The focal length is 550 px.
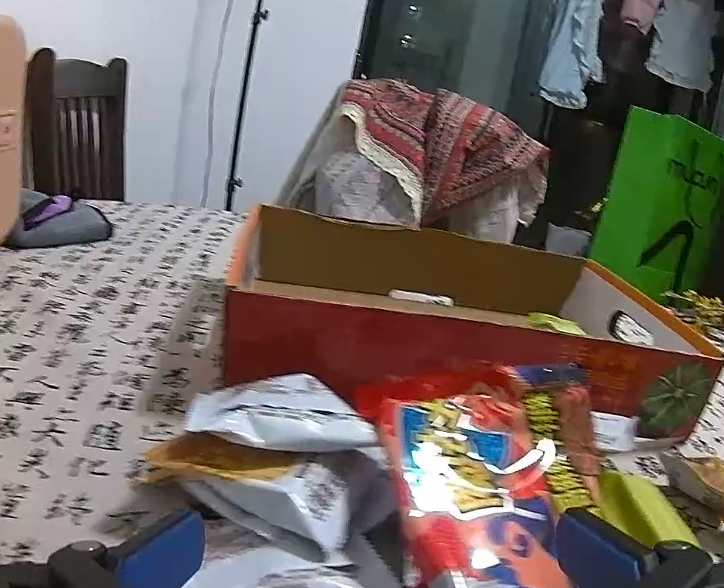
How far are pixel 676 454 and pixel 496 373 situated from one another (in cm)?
20.2

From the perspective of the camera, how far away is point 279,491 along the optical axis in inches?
7.24

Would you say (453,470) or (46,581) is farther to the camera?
(453,470)

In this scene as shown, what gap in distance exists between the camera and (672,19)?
2.542 meters

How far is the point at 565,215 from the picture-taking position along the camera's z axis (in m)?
3.664

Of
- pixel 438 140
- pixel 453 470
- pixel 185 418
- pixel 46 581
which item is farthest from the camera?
pixel 438 140

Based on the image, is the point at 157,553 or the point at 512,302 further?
the point at 512,302

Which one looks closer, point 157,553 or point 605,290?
point 157,553

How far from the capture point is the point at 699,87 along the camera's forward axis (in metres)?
2.731

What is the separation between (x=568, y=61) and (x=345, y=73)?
1.266 m

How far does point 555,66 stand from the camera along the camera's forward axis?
248.3cm

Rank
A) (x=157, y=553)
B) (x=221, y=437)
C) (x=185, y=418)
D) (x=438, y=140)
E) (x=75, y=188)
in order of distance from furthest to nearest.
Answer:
(x=438, y=140)
(x=75, y=188)
(x=185, y=418)
(x=221, y=437)
(x=157, y=553)

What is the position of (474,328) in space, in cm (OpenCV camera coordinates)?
(5.9, 1.7, 28.6)

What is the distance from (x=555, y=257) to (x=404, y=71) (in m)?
1.727

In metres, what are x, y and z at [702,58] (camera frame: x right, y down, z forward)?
(1.988, -1.501, 2.644)

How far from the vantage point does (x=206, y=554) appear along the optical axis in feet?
0.571

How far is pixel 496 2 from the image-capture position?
6.443ft

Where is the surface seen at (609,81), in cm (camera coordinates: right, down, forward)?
(146.9, -134.0, 296.0)

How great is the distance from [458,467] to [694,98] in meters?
3.742

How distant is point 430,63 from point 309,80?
20.00 inches

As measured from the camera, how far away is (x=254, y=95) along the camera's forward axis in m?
1.753

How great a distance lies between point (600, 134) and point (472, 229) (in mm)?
2398

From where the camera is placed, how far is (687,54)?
2.633 metres
